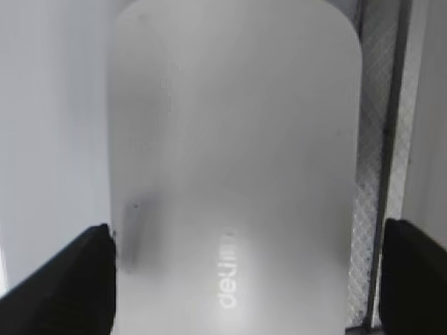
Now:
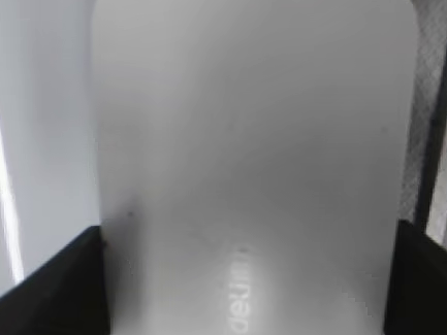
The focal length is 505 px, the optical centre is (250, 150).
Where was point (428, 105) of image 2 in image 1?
[381, 117]
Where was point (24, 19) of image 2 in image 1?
[41, 50]
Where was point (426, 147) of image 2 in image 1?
[381, 152]
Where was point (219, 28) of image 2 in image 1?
[206, 51]
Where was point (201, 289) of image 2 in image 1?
[194, 265]
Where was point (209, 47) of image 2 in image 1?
[198, 67]
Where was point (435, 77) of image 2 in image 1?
[384, 94]
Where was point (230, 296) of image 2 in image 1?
[219, 274]
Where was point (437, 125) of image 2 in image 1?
[388, 133]
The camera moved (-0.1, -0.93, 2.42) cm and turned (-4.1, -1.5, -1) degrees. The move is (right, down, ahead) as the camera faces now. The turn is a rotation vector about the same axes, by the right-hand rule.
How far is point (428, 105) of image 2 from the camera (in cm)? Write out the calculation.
In image 1: (381, 117)
Lens distortion: small
With the camera's turn undone = (381, 117) rotated by (4.1, 1.5, 1) degrees = (397, 83)
Disparity in x = 397 − 428 = -31 px
Pixels from centre = 397 − 250 = 147 px
Depth = (focal length × move right − pixels from centre × move ahead) / disparity = (505 × (-0.1) − 147 × 2.42) / (-31) = (-50.5 − 355.74) / (-31) = -406.24 / (-31) = 13.1 cm
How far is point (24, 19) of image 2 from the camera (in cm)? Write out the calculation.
In image 1: (41, 50)
Lens distortion: small
With the camera's turn undone = (41, 50) rotated by (4.1, 1.5, 1) degrees = (55, 10)
Disparity in x = 55 − 24 = 31 px
Pixels from centre = 55 − 250 = -195 px
Depth = (focal length × move right − pixels from centre × move ahead) / disparity = (505 × (-0.1) − (-195) × 2.42) / 31 = (-50.5 − (-471.9)) / 31 = 421.4 / 31 = 13.6 cm
